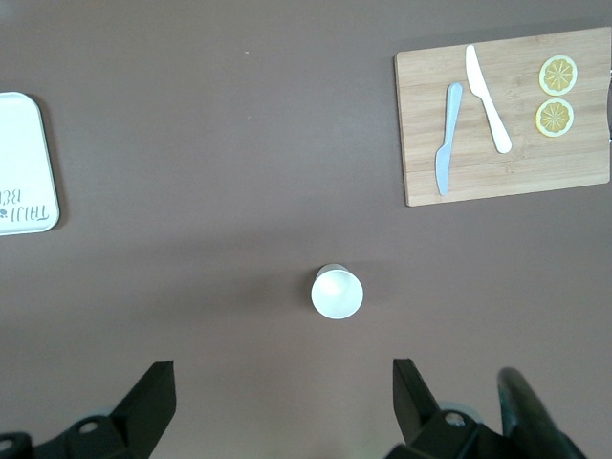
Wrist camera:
Question: left or right for the cup
Answer: right

